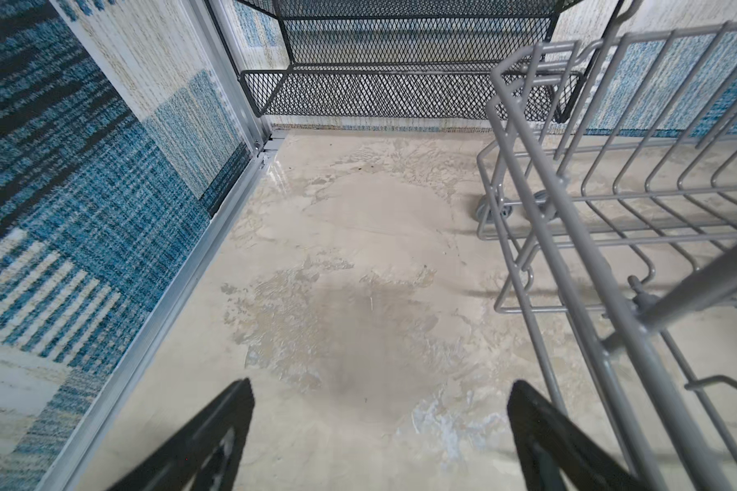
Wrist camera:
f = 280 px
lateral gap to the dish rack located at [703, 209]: right by 342 mm
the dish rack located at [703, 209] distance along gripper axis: 204 mm
